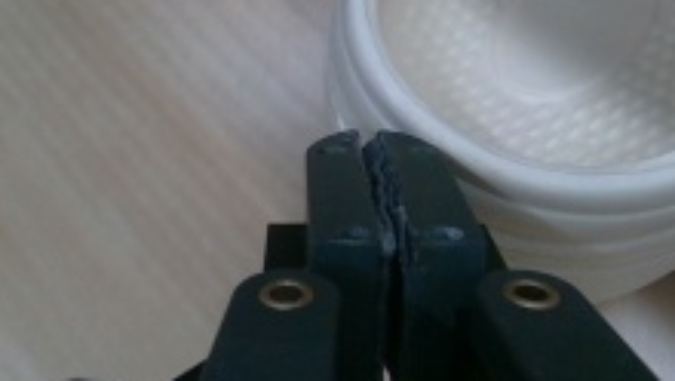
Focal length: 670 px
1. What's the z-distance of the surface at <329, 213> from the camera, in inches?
Roughly 3.4 inches.
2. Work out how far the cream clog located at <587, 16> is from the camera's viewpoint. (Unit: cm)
Roughly 15.3 centimetres.
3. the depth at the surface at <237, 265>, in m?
Roughly 0.161 metres.
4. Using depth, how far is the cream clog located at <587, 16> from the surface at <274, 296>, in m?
Roughly 0.114 metres.
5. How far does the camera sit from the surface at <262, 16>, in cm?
Roughly 18.9 centimetres.
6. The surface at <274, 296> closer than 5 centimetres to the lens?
No.
